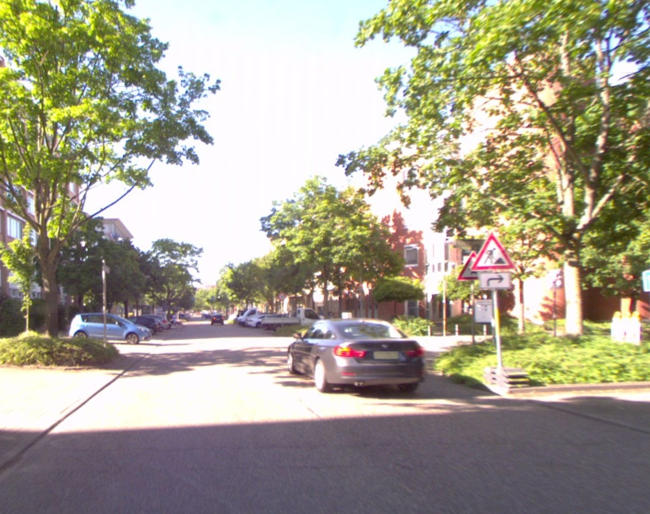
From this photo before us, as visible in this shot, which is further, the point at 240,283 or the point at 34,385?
the point at 240,283

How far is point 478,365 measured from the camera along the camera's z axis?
1145cm

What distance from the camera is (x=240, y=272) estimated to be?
7299 centimetres

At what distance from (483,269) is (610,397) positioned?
3027 millimetres

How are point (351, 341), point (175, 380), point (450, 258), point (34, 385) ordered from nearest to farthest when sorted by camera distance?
1. point (351, 341)
2. point (34, 385)
3. point (175, 380)
4. point (450, 258)

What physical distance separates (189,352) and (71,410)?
42.2ft

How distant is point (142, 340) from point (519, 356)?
58.0ft

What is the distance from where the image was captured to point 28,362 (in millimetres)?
11040

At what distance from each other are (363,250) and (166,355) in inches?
604

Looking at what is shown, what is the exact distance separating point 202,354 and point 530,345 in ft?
36.0

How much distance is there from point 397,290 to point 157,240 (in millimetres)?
43612

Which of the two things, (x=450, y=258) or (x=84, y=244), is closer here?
(x=84, y=244)

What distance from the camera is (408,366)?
7.85 metres

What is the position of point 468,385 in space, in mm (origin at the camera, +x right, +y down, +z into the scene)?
(2773, 2690, 10805)

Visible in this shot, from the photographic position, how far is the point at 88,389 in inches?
370

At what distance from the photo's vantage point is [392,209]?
4870 centimetres

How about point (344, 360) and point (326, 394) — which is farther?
point (326, 394)

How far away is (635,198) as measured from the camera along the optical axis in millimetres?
17101

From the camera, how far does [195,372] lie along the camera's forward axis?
12685 mm

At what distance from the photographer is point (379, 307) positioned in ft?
164

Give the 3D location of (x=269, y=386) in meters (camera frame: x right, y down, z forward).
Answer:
(-1.27, 2.87, 10.41)

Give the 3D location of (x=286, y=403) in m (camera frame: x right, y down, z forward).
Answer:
(-0.73, 2.65, 8.57)

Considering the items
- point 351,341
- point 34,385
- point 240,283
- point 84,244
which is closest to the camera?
point 351,341
